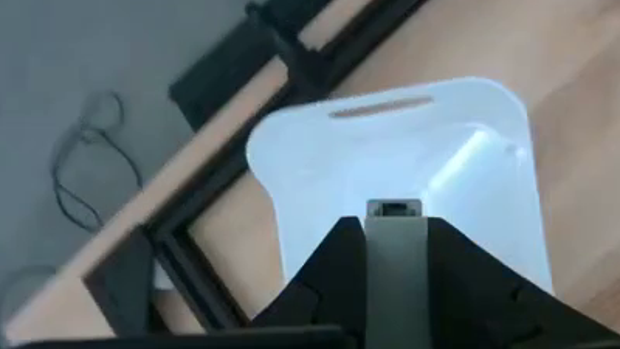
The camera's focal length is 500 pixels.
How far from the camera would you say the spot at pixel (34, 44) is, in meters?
1.66
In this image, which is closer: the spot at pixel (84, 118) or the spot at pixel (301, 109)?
spot at pixel (301, 109)
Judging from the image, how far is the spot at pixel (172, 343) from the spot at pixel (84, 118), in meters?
1.68
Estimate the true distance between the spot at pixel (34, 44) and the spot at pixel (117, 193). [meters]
0.58
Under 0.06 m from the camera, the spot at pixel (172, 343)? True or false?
True.
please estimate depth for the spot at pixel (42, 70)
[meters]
1.64
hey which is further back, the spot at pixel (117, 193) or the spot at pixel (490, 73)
spot at pixel (117, 193)
